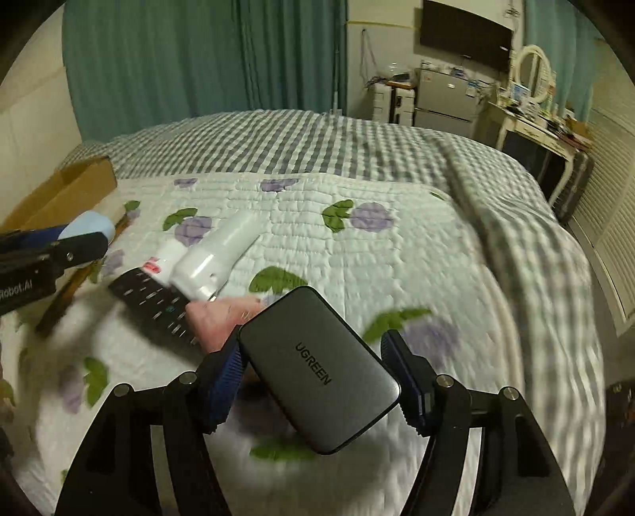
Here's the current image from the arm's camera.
Of the black remote at (x=155, y=305) and the grey checked bedspread at (x=298, y=143), the shallower in depth is the black remote.
Of the grey UGREEN charger at (x=317, y=369) and the surface at (x=213, y=436), the shallower in depth is the grey UGREEN charger at (x=317, y=369).
Of the flowered white quilt at (x=357, y=258) and the surface at (x=298, y=103), the shallower in depth is the flowered white quilt at (x=357, y=258).
Of the surface at (x=347, y=255) and the surface at (x=383, y=176), the shallower in depth is the surface at (x=347, y=255).
Of the surface at (x=128, y=279) and the surface at (x=163, y=282), the shallower in depth is the surface at (x=128, y=279).
